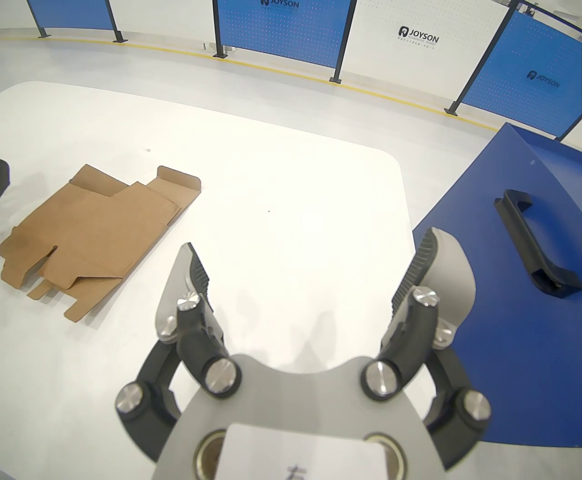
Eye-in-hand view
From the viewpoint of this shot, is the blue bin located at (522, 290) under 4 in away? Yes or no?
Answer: No
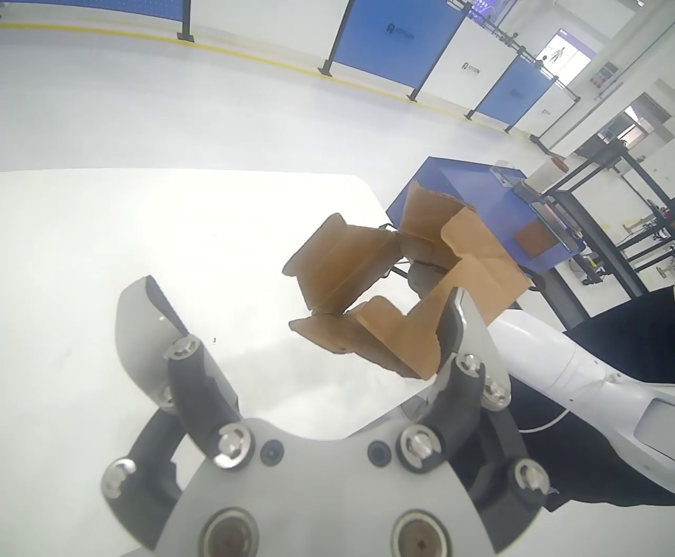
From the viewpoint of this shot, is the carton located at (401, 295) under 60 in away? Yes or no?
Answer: Yes
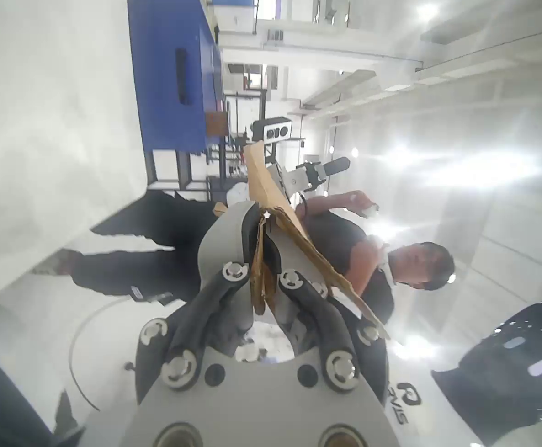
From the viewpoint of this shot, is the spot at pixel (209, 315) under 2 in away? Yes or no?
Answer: No
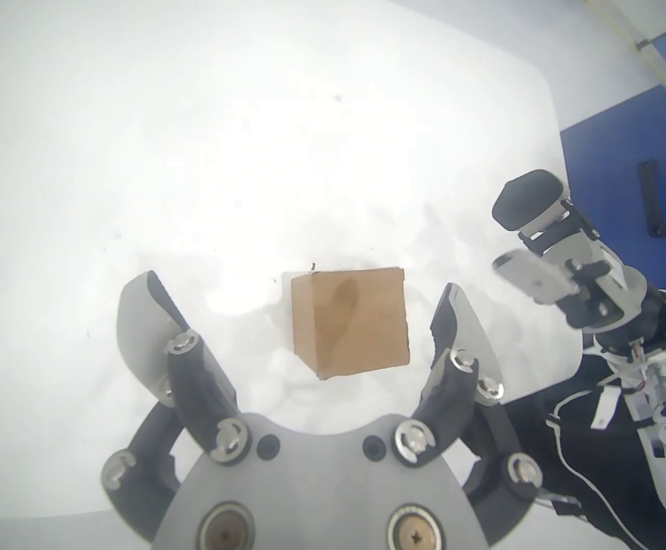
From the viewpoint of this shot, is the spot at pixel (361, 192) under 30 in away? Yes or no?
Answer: Yes
